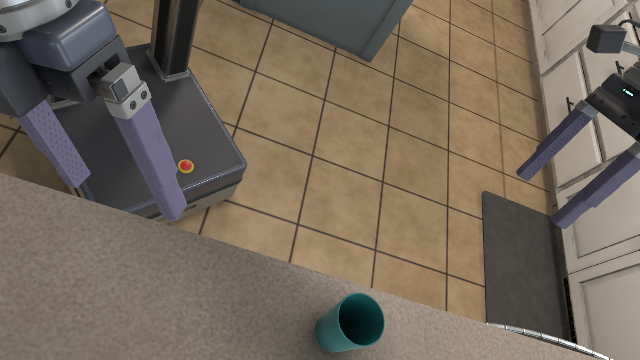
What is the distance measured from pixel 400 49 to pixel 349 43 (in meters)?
0.37

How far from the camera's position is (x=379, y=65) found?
2.35 m

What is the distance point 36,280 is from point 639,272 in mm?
1943

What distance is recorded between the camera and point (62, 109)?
132.3 centimetres

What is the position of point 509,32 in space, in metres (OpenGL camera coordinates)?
(1.270, 0.989, -3.009)

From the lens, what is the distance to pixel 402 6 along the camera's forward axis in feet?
6.65

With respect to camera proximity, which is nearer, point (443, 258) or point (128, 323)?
point (128, 323)

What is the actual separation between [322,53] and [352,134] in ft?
1.56

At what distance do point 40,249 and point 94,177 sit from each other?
0.79m

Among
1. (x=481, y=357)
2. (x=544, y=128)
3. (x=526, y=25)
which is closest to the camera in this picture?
(x=481, y=357)

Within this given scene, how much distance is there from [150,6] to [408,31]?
1402mm

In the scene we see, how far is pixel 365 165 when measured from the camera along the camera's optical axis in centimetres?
200.4

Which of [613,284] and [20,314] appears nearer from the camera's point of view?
[20,314]

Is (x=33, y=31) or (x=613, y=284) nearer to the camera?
(x=33, y=31)

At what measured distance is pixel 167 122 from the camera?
1.43 metres

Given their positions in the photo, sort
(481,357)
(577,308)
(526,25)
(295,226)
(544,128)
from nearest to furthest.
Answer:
(481,357), (295,226), (577,308), (544,128), (526,25)

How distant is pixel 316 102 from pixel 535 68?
1.67 m

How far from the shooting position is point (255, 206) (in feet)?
5.60

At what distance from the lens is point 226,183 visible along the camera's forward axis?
1495 mm

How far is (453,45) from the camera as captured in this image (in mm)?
2692

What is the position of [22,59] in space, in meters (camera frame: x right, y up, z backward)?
(-0.147, 0.060, -0.222)

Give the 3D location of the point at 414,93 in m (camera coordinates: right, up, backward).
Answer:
(0.496, 0.454, -2.356)

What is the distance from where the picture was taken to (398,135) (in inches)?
85.39
